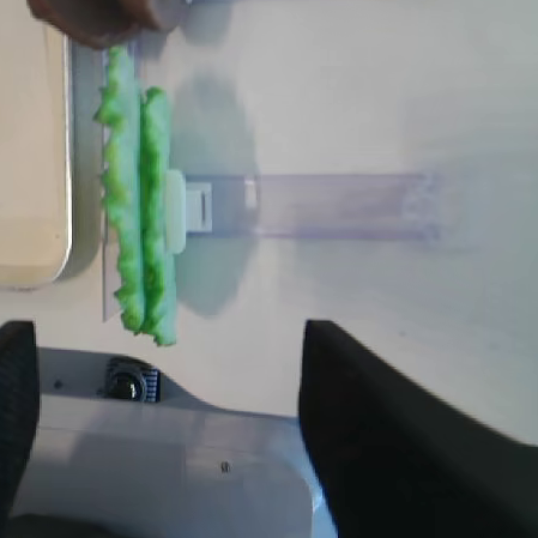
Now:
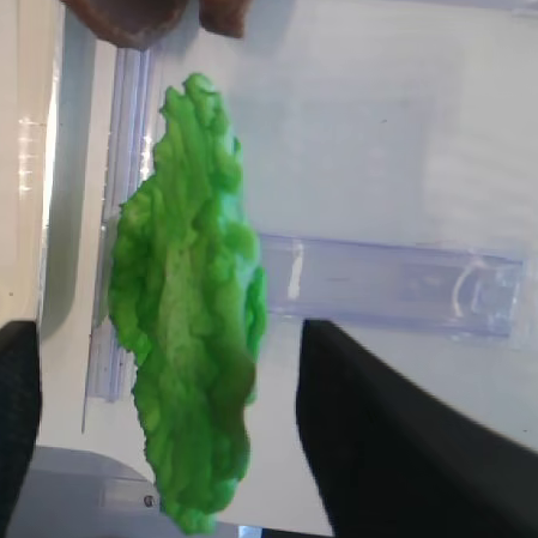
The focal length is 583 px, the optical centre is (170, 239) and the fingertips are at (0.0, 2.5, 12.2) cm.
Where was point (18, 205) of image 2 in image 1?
[53, 174]
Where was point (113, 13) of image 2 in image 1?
[79, 23]
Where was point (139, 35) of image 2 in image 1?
[104, 38]
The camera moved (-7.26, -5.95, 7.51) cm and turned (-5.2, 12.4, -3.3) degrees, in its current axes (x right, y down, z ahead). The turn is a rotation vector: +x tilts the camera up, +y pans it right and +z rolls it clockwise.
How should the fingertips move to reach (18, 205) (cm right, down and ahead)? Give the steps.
Same point in image 1: (53, 174)
Lens distortion: small
Corrected for the turn = (53, 174) rotated by (5.2, -12.4, 3.3) degrees = (-84, 102)
Parallax in y = 102 − 205 = -103 px
Pixels from centre = 102 − 239 = -137 px
Depth = (focal length × move down − pixels from centre × move ahead) ÷ parallax = (583 × (-5.95) − (-137) × 7.51) ÷ (-103) = (-3468.85 − (-1028.87)) ÷ (-103) = -2439.98 ÷ (-103) = 23.7 cm
Right of the camera = (x − centre x) × depth ÷ focal length = (18 − 170) × 23.7 ÷ 583 = -6.2 cm
Down from the camera = (y − centre y) × depth ÷ focal length = (205 − 239) × 23.7 ÷ 583 = -1.4 cm
From the fingertips = (right, down, depth) − fingertips = (-6.2, -1.4, 23.7) − (0.0, 2.5, 12.2) = (-6.2, -3.9, 11.5) cm
Would closing now pinch that exact spot? no
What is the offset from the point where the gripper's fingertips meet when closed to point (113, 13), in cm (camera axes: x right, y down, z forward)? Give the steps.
Same point in image 1: (79, 23)
Lens distortion: small
Corrected for the turn = (79, 23) rotated by (5.2, -12.4, 3.3) degrees = (-48, -64)
Parallax in x = -48 − 113 = -161 px
Pixels from centre = -48 − 170 = -218 px
Depth = (focal length × move right − pixels from centre × move ahead) ÷ parallax = (583 × (-7.26) − (-218) × 7.51) ÷ (-161) = (-4232.58 − (-1637.18)) ÷ (-161) = -2595.4 ÷ (-161) = 16.1 cm
Right of the camera = (x − centre x) × depth ÷ focal length = (113 − 170) × 16.1 ÷ 583 = -1.6 cm
Down from the camera = (y − centre y) × depth ÷ focal length = (13 − 239) × 16.1 ÷ 583 = -6.2 cm
From the fingertips = (right, down, depth) − fingertips = (-1.6, -6.2, 16.1) − (0.0, 2.5, 12.2) = (-1.6, -8.7, 3.9) cm
Would closing now pinch that exact spot? no
